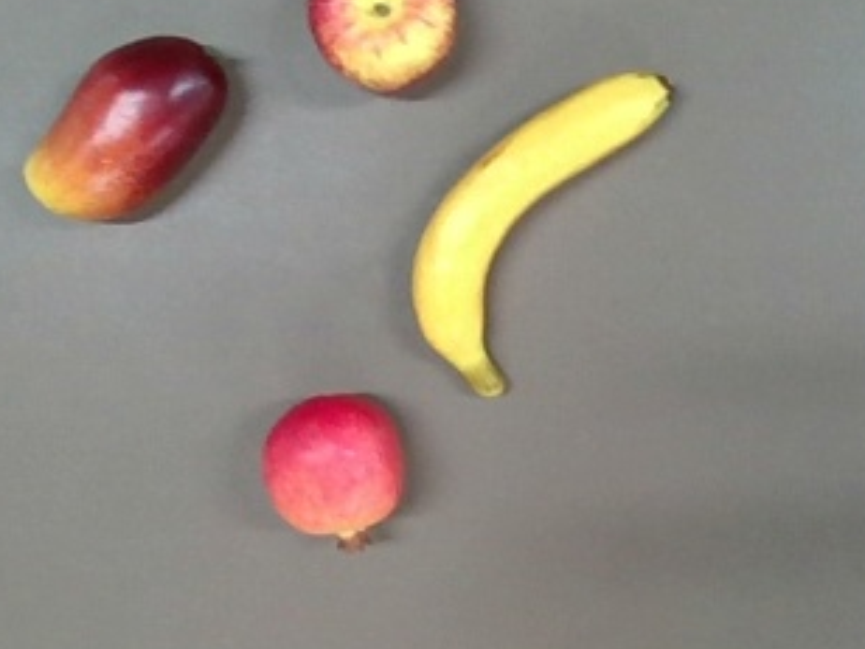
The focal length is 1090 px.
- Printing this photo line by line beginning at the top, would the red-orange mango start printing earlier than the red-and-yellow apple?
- No.
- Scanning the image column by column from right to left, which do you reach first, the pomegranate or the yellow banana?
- The yellow banana.
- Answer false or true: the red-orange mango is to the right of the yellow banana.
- False.
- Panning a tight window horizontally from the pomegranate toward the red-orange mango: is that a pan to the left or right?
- Left.
